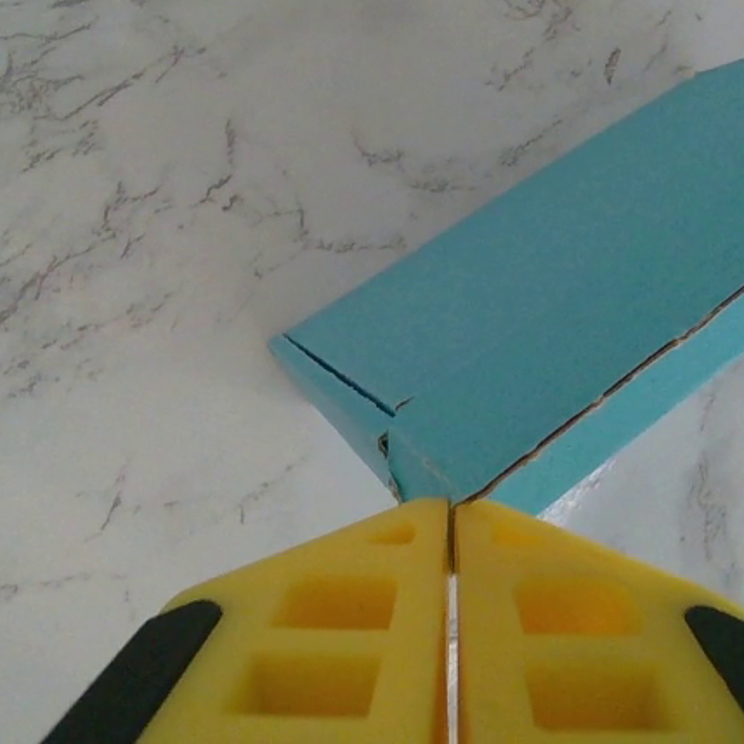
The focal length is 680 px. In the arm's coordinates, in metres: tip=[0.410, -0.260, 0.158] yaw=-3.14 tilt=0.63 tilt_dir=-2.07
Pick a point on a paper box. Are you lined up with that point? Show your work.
Paper box: at (640, 278)
Going straight down, the gripper lands at: (406, 496)
Error right in the picture ≈ 0.045 m
Error up in the picture ≈ 0.040 m
Picture right, in the arm's axes = (cos(yaw), sin(yaw)) = (cos(-3.14), sin(-3.14)) = (-1.000, -0.002)
Picture up, in the arm's axes = (-sin(yaw), cos(yaw)) = (0.002, -1.000)
Move = error right × picture right + error up × picture up = 0.045 × (-1.000, -0.002) + 0.040 × (0.002, -1.000) = (-0.045, -0.040) m
Goal = tip + move = (0.410, -0.260) + (-0.045, -0.040) = (0.365, -0.300) m
Length of the move = √((-0.045)² + (-0.040)²) = 0.060 m
Lined up (within 0.02 m)? 0.060 ≥ 0.02, so no
